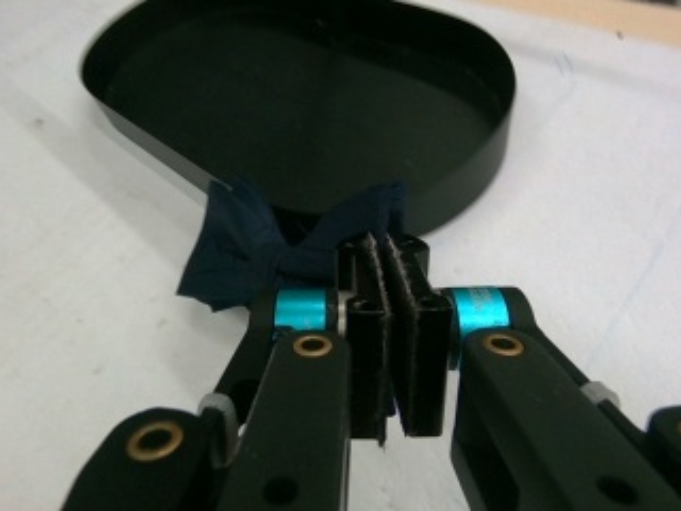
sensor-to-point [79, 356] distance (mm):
206
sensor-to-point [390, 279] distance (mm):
93
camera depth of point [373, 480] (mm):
156
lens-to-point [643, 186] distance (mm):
204
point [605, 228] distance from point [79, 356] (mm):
237
